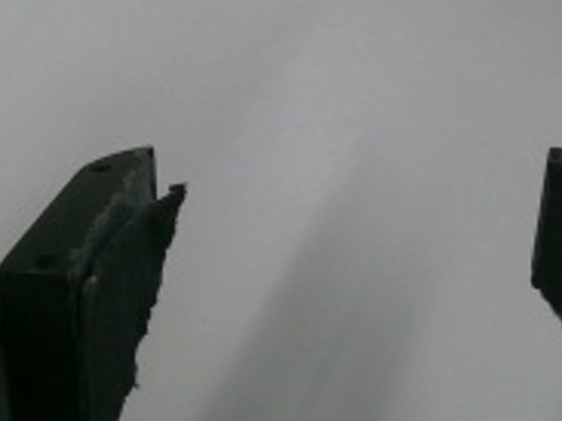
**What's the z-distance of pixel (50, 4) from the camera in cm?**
roughly 22.6 centimetres

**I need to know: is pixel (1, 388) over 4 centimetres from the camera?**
yes

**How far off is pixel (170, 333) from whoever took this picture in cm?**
roughly 17.9 centimetres

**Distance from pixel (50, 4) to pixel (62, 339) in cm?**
roughly 18.5 centimetres

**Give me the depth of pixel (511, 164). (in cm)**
roughly 20.9 centimetres

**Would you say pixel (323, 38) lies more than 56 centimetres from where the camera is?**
no

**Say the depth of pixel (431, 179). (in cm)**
roughly 20.5 centimetres

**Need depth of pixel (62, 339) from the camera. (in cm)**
roughly 7.2 centimetres

